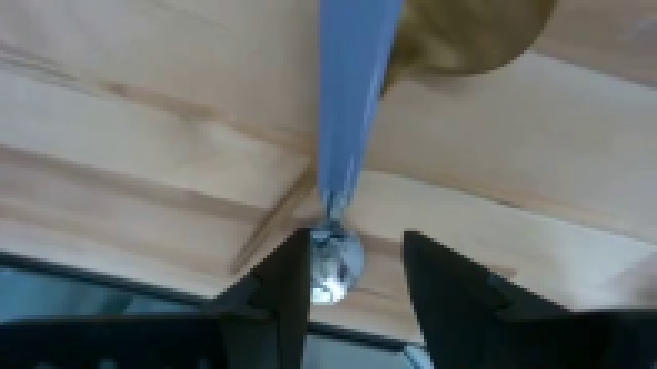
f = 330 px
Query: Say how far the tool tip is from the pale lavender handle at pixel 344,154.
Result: 3.0 cm
